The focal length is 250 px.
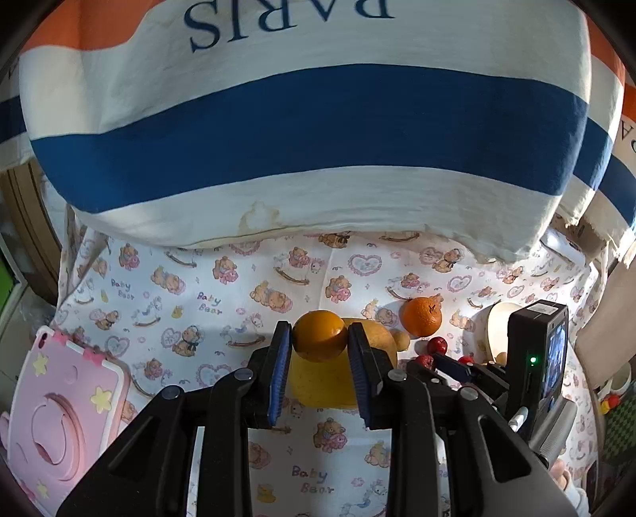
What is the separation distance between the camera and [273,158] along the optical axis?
0.139m

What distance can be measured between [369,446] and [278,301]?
0.607 ft

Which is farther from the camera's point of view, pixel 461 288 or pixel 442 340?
pixel 461 288

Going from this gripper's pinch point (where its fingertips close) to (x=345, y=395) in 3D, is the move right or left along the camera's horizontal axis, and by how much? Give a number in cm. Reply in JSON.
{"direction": "right", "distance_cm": 2.0}

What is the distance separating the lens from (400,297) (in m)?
0.293

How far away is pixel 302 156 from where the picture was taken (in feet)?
0.449

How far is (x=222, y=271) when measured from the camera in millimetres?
266

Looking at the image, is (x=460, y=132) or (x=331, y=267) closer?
(x=460, y=132)

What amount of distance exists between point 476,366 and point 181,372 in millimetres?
294

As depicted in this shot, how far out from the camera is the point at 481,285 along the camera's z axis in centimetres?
28.1

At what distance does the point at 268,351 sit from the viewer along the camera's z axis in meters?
0.094

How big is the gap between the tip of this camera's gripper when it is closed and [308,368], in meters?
0.047

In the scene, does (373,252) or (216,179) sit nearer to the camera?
(216,179)

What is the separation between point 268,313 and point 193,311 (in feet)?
0.286

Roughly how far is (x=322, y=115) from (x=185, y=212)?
0.113m

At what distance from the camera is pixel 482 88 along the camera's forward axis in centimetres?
8.6

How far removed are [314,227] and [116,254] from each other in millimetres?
261

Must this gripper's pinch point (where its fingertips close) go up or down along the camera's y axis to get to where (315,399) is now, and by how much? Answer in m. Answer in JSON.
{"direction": "down", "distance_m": 0.062}

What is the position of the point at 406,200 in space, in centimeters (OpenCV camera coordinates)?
(5.7, -4.2, 14.6)

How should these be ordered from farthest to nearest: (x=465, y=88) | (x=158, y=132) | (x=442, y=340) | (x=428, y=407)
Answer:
1. (x=442, y=340)
2. (x=158, y=132)
3. (x=465, y=88)
4. (x=428, y=407)

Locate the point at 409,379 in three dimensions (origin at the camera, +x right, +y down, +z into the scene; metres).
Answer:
(0.032, 0.040, 0.074)

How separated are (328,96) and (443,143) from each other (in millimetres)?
72

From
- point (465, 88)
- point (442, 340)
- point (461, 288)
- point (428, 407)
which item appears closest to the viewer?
point (428, 407)

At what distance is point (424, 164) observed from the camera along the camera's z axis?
0.129m

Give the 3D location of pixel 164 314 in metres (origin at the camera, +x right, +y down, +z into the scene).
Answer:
(-0.182, 0.059, 0.247)

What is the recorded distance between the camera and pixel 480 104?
0.092 m

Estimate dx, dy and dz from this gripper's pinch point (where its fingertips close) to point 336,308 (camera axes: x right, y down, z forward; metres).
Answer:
(0.024, 0.016, 0.153)
